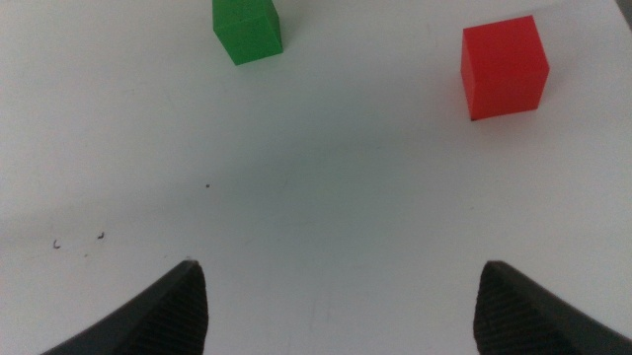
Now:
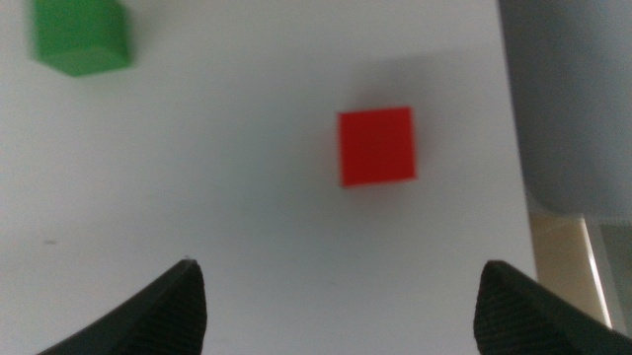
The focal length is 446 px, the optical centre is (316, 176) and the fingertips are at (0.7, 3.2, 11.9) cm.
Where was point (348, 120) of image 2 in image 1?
[473, 34]
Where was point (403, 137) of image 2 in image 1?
[530, 40]
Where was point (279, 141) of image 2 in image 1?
[409, 89]
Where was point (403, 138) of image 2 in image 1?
[530, 41]
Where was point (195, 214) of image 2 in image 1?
[332, 155]
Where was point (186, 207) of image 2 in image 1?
[324, 150]
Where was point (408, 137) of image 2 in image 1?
[535, 39]
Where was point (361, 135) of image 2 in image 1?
[490, 44]
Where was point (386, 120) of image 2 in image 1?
[511, 30]
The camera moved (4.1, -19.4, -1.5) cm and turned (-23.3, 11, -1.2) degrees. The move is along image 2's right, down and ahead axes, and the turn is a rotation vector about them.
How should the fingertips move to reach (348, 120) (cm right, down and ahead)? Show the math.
Same point in image 1: (473, 34)
Lens distortion: small
Corrected for the turn = (473, 34) rotated by (23.3, -11, 1.2) degrees = (413, -191)
Shift in y = -191 − 120 = -311 px
Pixels from centre = -191 − 176 = -367 px
Depth = (focal length × move down − pixels from centre × move ahead) / shift = (446 × (-19.4) − (-367) × (-1.5)) / (-311) = (-8652.4 − 550.5) / (-311) = -9202.9 / (-311) = 29.6 cm
Right of the camera = (x − centre x) × depth / focal length = (348 − 316) × 29.6 / 446 = 2.1 cm
Down from the camera = (y − centre y) × depth / focal length = (120 − 176) × 29.6 / 446 = -3.7 cm
Offset = (right, down, depth) − fingertips = (2.1, -3.7, 29.6) − (0.7, 3.2, 11.9) = (1.4, -6.9, 17.7) cm
Between the fingers? no
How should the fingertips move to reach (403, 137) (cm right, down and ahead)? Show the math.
Same point in image 1: (530, 40)
Lens distortion: small
Corrected for the turn = (530, 40) rotated by (23.3, -11, 1.2) degrees = (473, -174)
Shift in y = -174 − 137 = -311 px
Pixels from centre = -174 − 176 = -350 px
Depth = (focal length × move down − pixels from centre × move ahead) / shift = (446 × (-19.4) − (-350) × (-1.5)) / (-311) = (-8652.4 − 525) / (-311) = -9177.4 / (-311) = 29.5 cm
Right of the camera = (x − centre x) × depth / focal length = (403 − 316) × 29.5 / 446 = 5.8 cm
Down from the camera = (y − centre y) × depth / focal length = (137 − 176) × 29.5 / 446 = -2.6 cm
Offset = (right, down, depth) − fingertips = (5.8, -2.6, 29.5) − (0.7, 3.2, 11.9) = (5.1, -5.8, 17.6) cm
Between the fingers? no
